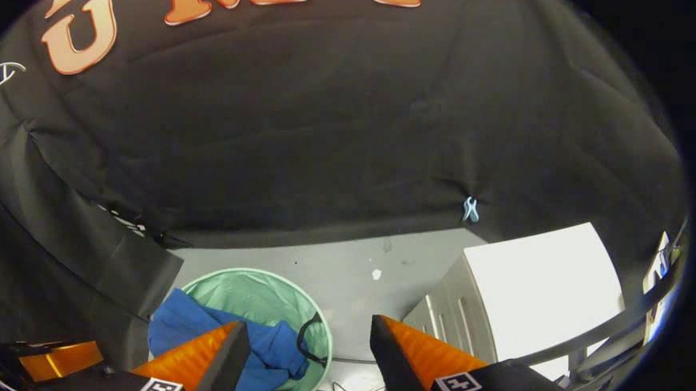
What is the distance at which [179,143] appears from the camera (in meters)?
0.642

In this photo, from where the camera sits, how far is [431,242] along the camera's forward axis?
3.778 ft

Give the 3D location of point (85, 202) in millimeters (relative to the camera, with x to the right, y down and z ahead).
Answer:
(-1001, -6, 602)

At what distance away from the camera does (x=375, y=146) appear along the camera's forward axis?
824mm

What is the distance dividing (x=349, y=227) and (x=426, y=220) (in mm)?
361

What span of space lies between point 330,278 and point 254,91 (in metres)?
0.840

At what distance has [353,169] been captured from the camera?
2.881 feet

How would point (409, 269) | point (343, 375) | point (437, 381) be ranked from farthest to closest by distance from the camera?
point (409, 269)
point (343, 375)
point (437, 381)

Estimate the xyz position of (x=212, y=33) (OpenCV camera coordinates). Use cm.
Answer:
(-29.4, -46.0, 43.7)

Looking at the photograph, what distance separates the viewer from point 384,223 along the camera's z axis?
44.51 inches

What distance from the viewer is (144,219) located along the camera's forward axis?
819 millimetres

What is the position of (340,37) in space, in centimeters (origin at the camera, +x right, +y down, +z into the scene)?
(0.5, -46.6, 55.1)

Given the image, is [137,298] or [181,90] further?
[137,298]

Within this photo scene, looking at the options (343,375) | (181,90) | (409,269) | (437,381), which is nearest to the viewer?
(437,381)

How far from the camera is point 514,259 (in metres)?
0.445

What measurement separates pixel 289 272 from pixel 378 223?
458 mm

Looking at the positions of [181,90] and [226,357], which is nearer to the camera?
[226,357]

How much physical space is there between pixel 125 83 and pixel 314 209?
832 mm

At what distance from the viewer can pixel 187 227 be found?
92.0 cm

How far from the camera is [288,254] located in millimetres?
1097

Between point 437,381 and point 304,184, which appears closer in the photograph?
point 437,381

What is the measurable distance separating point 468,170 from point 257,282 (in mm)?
900

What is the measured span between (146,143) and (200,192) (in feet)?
0.948
